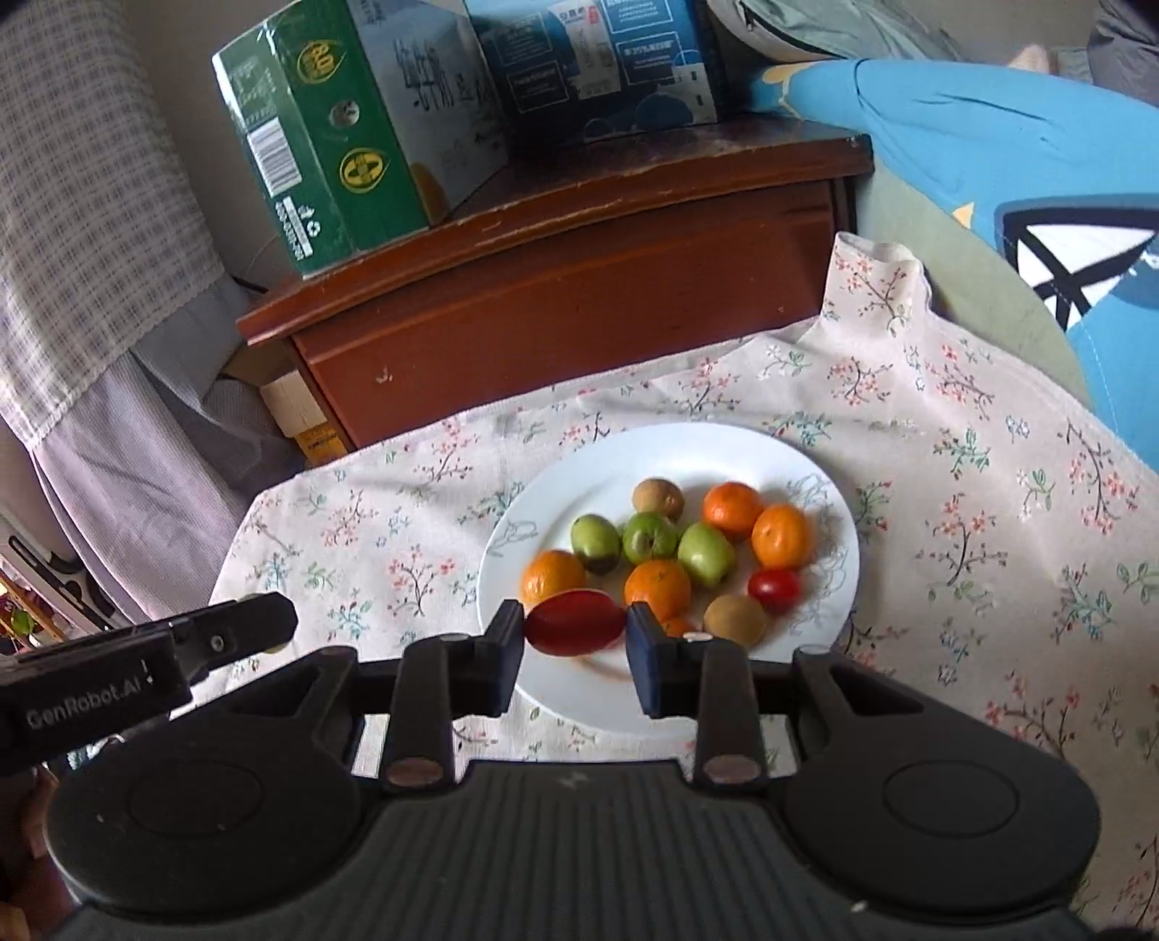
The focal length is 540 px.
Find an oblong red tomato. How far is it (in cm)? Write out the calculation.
Position in the image: (576, 623)
Endpoints: (575, 589), (575, 656)
Apparent size = 656 - 589 = 67 px
Actual size ≈ 1.8 cm
Distance = focal length · actual size / apparent size = 540 · 1.8 / 67 = 14.5 cm
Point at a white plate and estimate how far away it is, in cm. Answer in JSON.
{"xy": [725, 449], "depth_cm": 32.0}
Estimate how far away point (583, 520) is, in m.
0.29
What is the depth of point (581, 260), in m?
0.35
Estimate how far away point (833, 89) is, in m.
0.28
